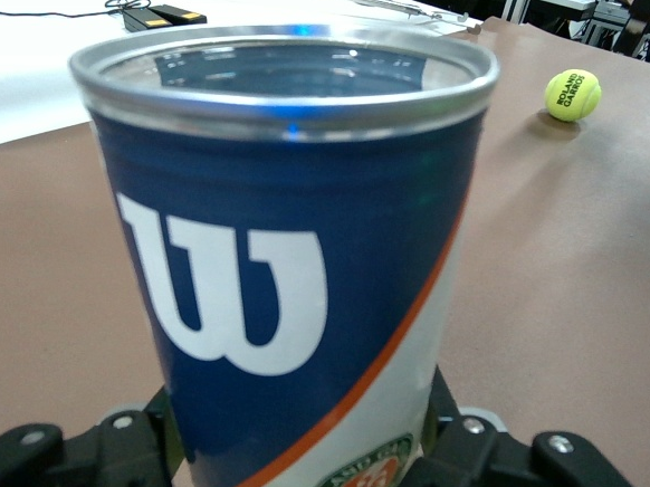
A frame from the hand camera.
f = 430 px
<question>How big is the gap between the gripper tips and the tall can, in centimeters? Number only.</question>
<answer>12.3</answer>
